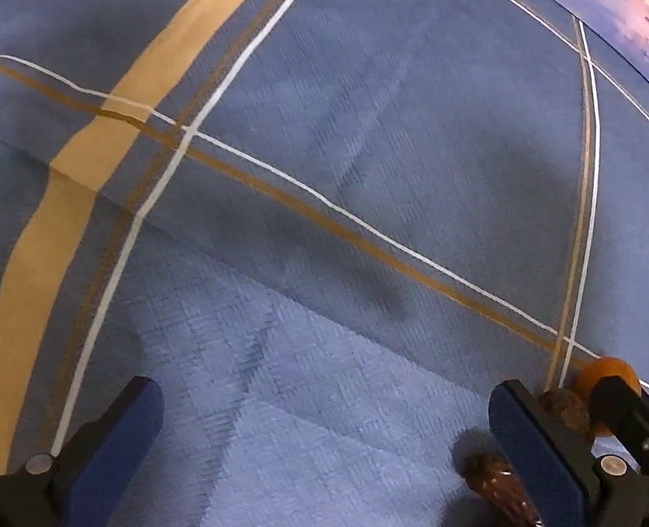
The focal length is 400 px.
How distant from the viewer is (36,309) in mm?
116

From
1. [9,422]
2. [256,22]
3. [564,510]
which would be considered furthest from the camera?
[256,22]

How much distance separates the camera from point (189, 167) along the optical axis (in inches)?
5.55

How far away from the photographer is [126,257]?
129 millimetres

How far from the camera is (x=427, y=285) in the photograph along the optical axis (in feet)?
0.502

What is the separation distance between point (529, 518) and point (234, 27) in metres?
0.250

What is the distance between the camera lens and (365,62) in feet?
0.561

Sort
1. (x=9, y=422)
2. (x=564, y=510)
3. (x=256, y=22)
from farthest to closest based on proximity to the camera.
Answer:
(x=256, y=22) > (x=9, y=422) > (x=564, y=510)

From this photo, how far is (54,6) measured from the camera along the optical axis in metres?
0.143

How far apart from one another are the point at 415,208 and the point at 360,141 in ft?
0.119

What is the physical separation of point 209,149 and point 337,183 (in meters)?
0.052

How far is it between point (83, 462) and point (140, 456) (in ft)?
0.081

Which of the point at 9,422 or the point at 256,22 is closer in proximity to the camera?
the point at 9,422

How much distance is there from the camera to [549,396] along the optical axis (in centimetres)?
14.0

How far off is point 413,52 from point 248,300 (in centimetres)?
14.8

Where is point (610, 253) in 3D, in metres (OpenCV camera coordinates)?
(0.164, -0.006, 0.184)

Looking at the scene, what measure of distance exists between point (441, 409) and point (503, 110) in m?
0.154

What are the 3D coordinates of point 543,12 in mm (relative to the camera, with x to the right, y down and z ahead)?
(173, -198, 229)

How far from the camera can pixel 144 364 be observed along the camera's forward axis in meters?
0.123

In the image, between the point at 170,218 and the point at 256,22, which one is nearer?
the point at 170,218

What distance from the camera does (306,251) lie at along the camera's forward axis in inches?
5.69

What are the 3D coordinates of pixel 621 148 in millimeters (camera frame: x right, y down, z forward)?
(205, -80, 208)
